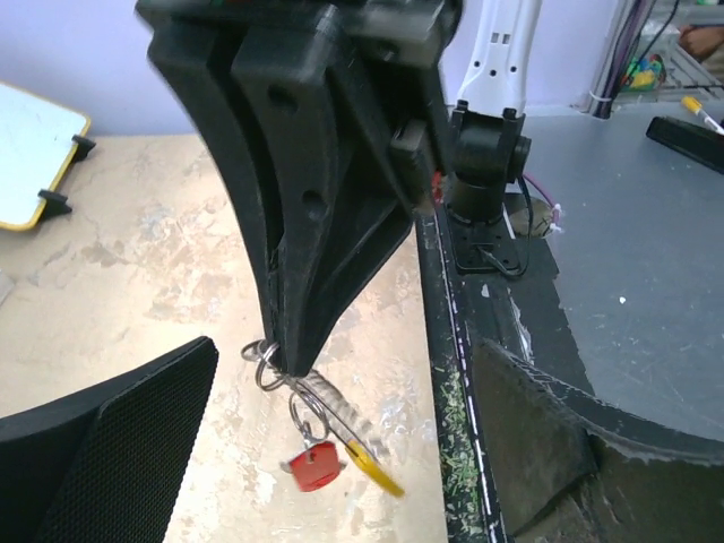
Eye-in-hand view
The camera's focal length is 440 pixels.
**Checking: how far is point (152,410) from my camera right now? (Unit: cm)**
10.2

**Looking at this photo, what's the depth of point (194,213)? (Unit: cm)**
58.6

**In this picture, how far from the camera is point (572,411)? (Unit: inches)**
3.5

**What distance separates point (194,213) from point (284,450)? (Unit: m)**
0.357

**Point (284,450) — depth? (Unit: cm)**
36.8

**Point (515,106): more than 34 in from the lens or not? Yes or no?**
no

